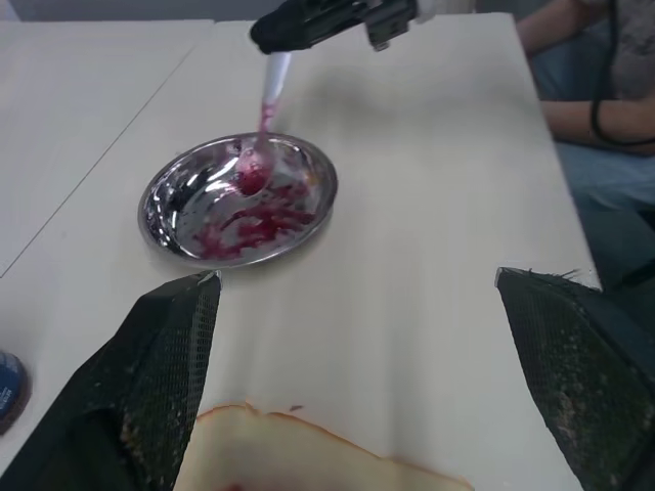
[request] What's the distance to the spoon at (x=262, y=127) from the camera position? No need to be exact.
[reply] ~32cm
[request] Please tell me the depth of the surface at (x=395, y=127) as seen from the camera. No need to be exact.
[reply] ~36cm
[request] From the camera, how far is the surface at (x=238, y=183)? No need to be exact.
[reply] ~32cm
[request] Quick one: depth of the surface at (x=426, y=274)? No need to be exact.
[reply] ~25cm
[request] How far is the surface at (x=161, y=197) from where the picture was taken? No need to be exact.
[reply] ~29cm
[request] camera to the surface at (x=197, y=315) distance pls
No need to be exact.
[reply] ~8cm
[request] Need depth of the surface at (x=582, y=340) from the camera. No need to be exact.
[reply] ~7cm
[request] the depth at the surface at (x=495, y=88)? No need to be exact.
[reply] ~40cm
